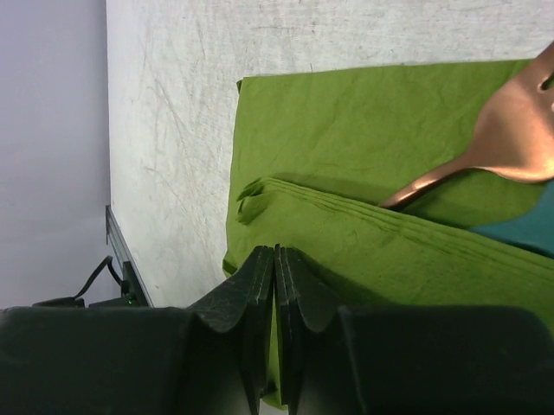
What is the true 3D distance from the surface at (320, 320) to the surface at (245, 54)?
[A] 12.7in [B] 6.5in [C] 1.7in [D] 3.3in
B
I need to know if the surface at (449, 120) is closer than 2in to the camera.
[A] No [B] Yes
A
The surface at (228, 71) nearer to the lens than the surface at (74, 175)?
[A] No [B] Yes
B
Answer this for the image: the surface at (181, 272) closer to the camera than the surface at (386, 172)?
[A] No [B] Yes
A
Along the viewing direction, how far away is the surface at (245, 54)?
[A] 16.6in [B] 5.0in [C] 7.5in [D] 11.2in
C
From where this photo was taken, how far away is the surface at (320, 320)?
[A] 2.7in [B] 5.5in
A
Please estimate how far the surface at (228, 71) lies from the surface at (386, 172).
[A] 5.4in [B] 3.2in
A
